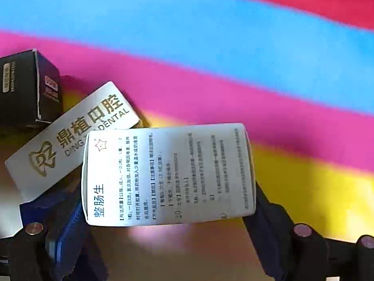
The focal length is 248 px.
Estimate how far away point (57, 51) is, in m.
0.14
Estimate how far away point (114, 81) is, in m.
0.13
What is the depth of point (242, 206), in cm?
9.1
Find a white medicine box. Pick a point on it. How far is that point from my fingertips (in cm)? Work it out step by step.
Where the fingertips would meet: at (171, 179), depth ≈ 12.9 cm
White medicine box: at (168, 174), depth ≈ 9.5 cm
Forward = object depth - fingertip depth = 9.5 - 12.9 = -3.4 cm
Right of the fingertips ≈ -0.1 cm
Down from the fingertips ≈ -1.2 cm
Distance = sqrt(forward^2 + right^2 + down^2) = sqrt((-3.4)^2 + (-0.1)^2 + (-1.2)^2) = 3.6 cm
